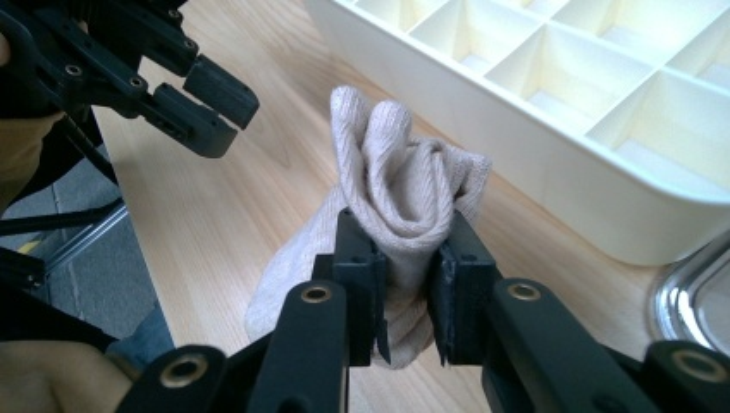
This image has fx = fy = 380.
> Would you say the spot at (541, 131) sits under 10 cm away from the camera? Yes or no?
No
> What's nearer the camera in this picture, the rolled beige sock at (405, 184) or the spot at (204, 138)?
The rolled beige sock at (405, 184)
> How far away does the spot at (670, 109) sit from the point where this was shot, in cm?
16.5 cm
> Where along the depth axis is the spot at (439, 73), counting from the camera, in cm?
16.8 cm
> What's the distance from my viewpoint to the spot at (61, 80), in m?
0.165 m
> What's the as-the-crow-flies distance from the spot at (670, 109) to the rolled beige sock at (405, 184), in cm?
15.3 cm
